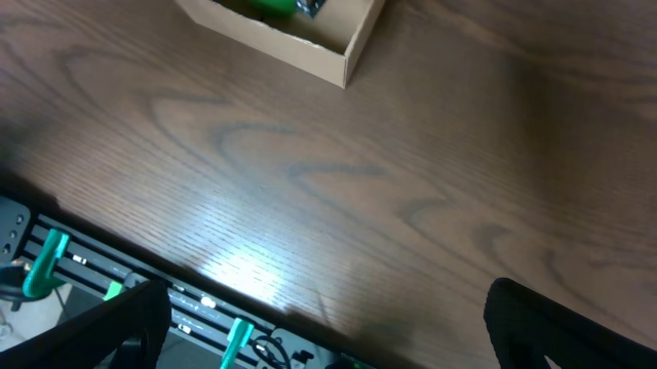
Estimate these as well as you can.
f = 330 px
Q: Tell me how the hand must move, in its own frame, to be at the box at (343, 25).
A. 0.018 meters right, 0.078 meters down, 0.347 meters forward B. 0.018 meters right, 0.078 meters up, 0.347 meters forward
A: B.
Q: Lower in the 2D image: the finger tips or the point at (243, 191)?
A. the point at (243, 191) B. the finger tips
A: B.
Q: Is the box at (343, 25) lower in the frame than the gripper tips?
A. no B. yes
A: A.
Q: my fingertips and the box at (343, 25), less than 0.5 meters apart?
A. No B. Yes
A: B.
